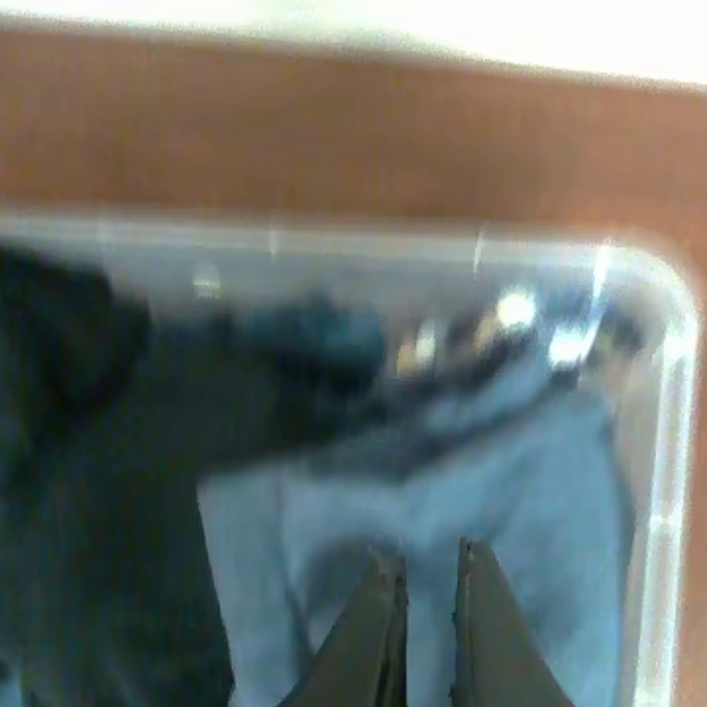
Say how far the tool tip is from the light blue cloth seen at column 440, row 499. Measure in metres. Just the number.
0.120
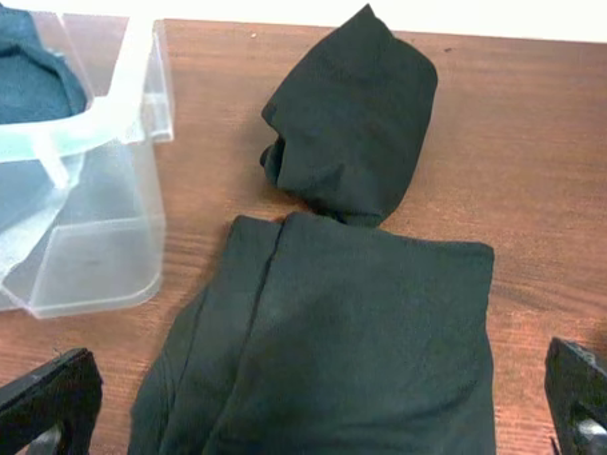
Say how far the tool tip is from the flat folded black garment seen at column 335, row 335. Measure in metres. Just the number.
0.137
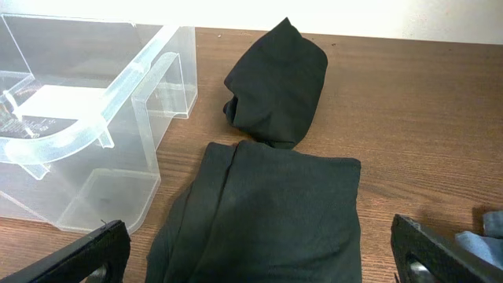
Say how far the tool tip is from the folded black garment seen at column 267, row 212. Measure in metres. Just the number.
0.137
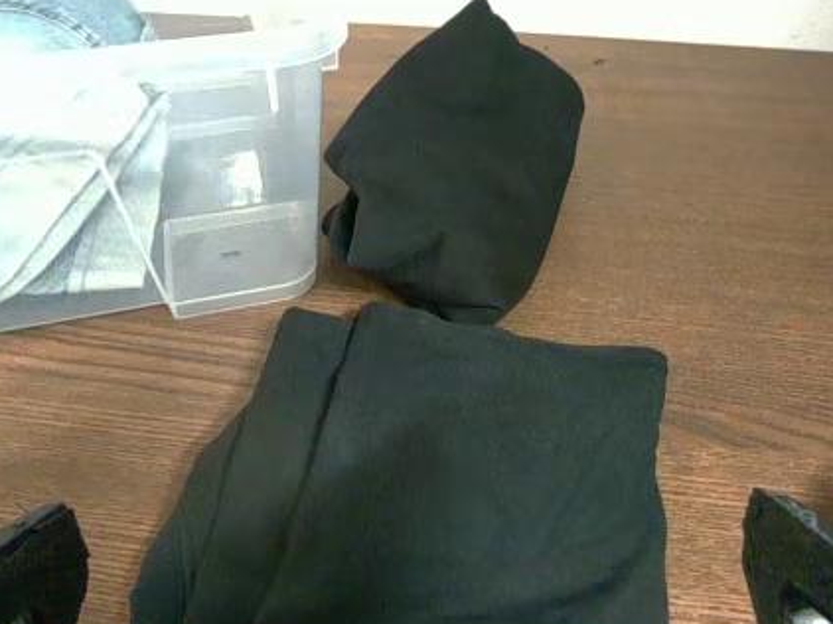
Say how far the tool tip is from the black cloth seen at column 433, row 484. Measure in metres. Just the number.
0.137
